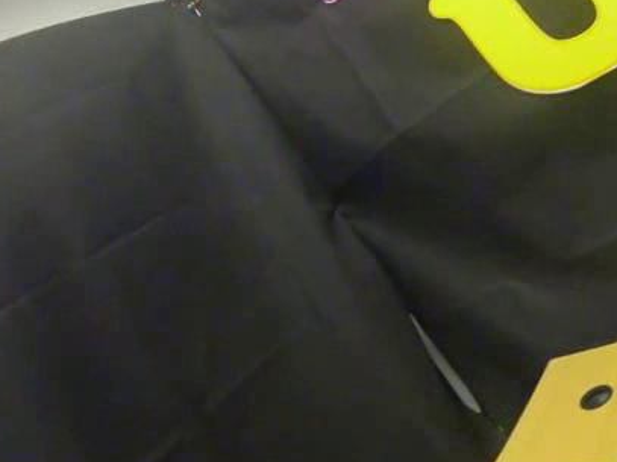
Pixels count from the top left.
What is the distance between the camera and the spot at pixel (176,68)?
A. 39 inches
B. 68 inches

A

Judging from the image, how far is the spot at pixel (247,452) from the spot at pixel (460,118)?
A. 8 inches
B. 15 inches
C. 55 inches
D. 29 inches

D

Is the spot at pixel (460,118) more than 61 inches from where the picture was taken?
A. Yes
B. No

B

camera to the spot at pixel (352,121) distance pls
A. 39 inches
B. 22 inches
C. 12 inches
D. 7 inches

A

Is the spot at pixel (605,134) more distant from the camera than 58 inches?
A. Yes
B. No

B

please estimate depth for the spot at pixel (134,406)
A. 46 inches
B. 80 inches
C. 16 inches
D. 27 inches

D

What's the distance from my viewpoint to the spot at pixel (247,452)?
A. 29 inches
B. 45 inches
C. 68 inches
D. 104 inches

A

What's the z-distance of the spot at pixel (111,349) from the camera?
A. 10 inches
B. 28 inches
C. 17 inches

B

